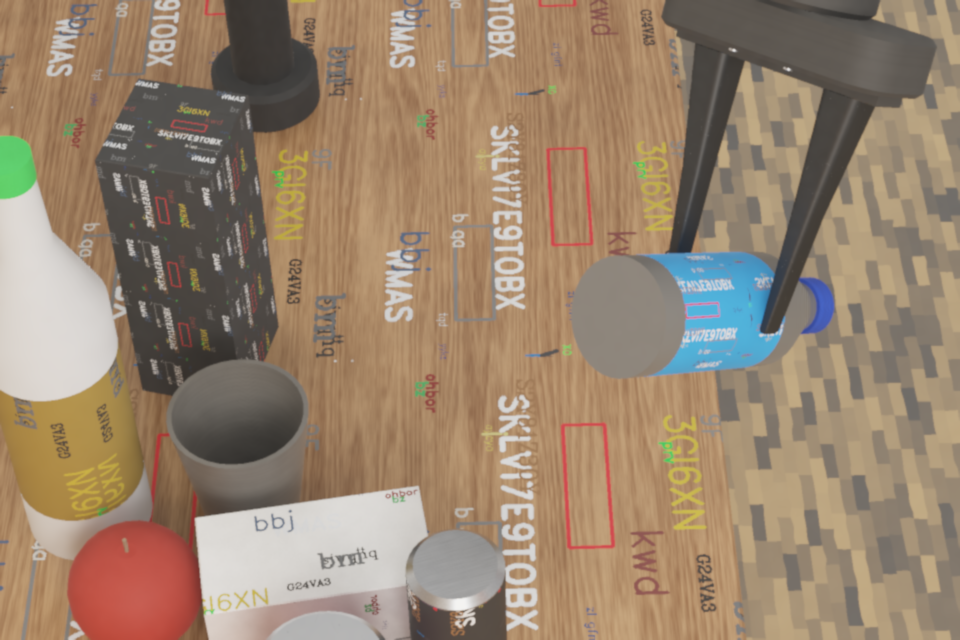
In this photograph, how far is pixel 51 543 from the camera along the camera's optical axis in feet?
4.266

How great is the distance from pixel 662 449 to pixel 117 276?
1.297 feet

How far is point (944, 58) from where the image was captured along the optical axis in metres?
2.691

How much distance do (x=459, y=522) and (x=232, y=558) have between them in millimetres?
163

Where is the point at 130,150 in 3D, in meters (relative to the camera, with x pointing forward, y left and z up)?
(1.249, 0.203, 0.098)

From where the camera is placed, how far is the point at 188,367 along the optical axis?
4.481 ft

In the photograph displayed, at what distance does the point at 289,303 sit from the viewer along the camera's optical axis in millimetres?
1447

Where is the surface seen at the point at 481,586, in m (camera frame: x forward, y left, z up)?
(1.124, -0.001, -0.139)

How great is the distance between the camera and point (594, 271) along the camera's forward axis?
1.036m

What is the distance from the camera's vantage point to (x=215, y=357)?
1.352m

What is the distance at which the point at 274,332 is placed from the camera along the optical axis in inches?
56.04

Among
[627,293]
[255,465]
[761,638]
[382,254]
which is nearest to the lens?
[627,293]

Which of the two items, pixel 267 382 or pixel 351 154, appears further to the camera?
pixel 351 154

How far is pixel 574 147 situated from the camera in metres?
1.545

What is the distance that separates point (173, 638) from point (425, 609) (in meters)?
0.185

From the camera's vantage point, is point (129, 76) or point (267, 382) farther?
point (129, 76)

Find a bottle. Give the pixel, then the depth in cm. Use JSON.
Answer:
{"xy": [688, 313], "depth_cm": 101.9}
